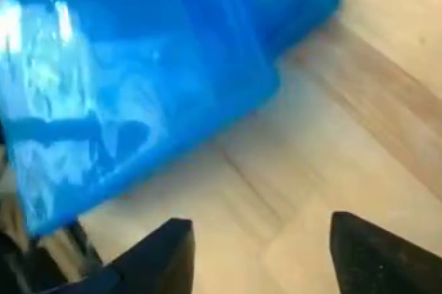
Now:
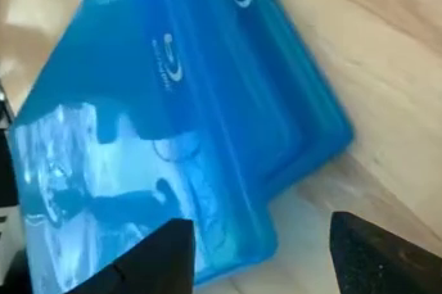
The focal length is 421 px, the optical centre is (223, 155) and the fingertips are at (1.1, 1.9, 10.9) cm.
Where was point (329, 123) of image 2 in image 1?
out of view
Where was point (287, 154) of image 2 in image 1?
[281, 14]
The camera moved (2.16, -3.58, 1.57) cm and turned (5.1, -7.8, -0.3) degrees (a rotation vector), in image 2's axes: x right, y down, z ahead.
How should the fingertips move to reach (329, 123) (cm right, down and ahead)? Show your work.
Same point in image 1: out of view, so can't triangulate
Depth ≈ 13.4 cm
Right of the camera = (x − centre x) × depth / focal length = (329 − 223) × 13.4 / 421 = 3.4 cm
Down from the camera = (y − centre y) × depth / focal length = (123 − 155) × 13.4 / 421 = -1.0 cm
From the fingertips = (right, down, depth) − fingertips = (3.4, -1.0, 13.4) − (1.1, 1.9, 10.9) = (2.3, -2.9, 2.5) cm
Is that point where the fingertips would close? no
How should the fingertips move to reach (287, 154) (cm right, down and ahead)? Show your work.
Same point in image 1: (281, 14)
Lens distortion: small
Corrected for the turn = (281, 14) rotated by (-5.1, 7.8, 0.3) degrees = (339, 52)
Disparity in y = 52 − 154 = -102 px
Pixels from centre = 52 − 155 = -103 px
Depth = (focal length × move down − pixels from centre × move ahead) / disparity = (421 × (-3.58) − (-103) × 1.57) / (-102) = (-1507.18 − (-161.71)) / (-102) = -1345.47 / (-102) = 13.2 cm
Right of the camera = (x − centre x) × depth / focal length = (287 − 223) × 13.2 / 421 = 2.0 cm
Down from the camera = (y − centre y) × depth / focal length = (154 − 155) × 13.2 / 421 = 0.0 cm
From the fingertips = (right, down, depth) − fingertips = (2.0, 0.0, 13.2) − (1.1, 1.9, 10.9) = (0.9, -1.9, 2.3) cm
Is that point where the fingertips would close? no
